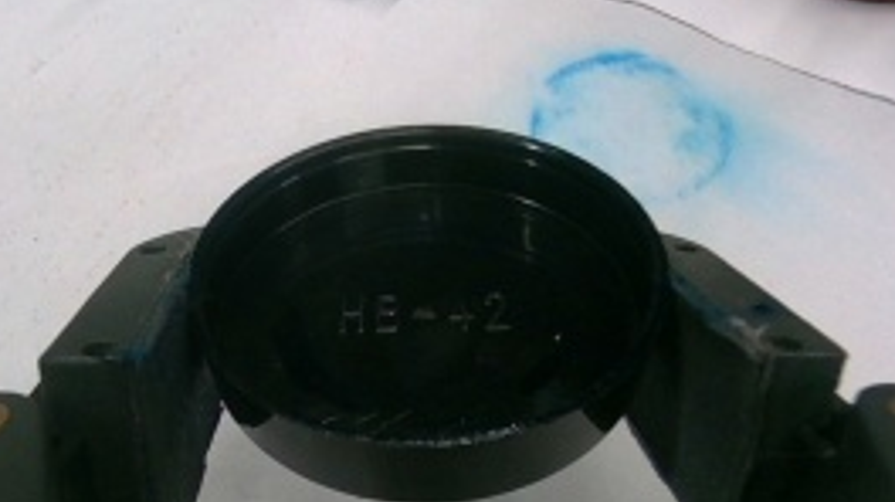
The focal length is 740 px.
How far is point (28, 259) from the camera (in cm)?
18.0
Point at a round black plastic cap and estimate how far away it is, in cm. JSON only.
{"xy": [432, 290], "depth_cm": 10.5}
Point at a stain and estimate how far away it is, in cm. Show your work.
Pixel: (622, 110)
Edge pixels: (554, 71), (723, 172)
Size in pixels = √((723 − 554)² + (172 − 71)²) = 197 px
Real size ≈ 4.8 cm
Depth = focal length × real size ÷ size in pixels = 740 × 4.8 ÷ 197 = 18.0 cm
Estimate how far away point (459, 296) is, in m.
0.105
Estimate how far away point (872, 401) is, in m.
0.073
